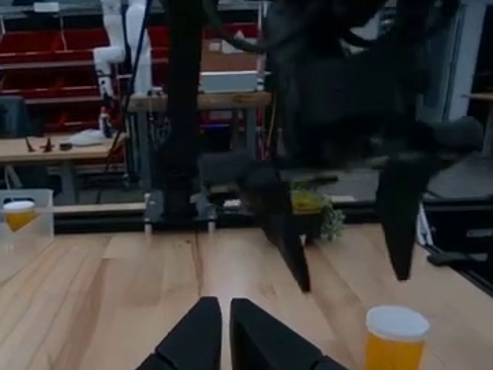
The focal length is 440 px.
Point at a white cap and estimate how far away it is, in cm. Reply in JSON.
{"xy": [399, 324], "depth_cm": 33.6}
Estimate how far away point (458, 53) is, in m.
4.253
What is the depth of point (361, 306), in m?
0.493
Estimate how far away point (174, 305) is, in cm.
51.3
